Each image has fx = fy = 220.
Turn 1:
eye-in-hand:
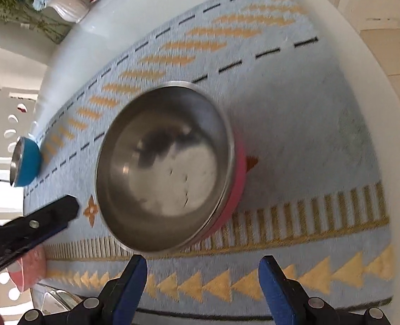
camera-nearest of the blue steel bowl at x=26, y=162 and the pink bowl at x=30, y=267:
the pink bowl
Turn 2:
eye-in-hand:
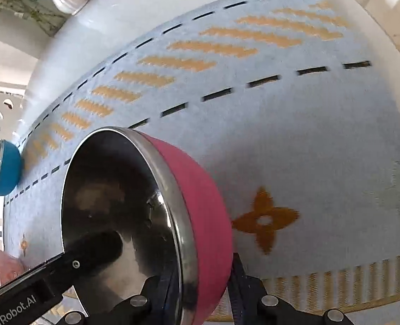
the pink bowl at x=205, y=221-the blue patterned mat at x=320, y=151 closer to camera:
the pink bowl
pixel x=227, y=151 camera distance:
15.3 cm
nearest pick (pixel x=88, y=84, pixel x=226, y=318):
pixel x=226, y=318
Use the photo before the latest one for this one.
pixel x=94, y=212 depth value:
25.7 cm
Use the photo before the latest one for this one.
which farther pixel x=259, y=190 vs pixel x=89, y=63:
pixel x=89, y=63
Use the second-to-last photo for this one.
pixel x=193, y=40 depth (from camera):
23.9 cm
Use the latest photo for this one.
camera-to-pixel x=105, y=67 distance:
26.5 cm
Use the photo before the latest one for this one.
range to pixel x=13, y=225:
9.2 cm
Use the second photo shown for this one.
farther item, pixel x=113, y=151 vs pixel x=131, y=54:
pixel x=131, y=54
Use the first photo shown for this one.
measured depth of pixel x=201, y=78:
21.6 cm
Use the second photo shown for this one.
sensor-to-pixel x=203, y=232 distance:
7.5 cm
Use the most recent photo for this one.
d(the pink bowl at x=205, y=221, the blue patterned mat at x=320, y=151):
9.4 cm
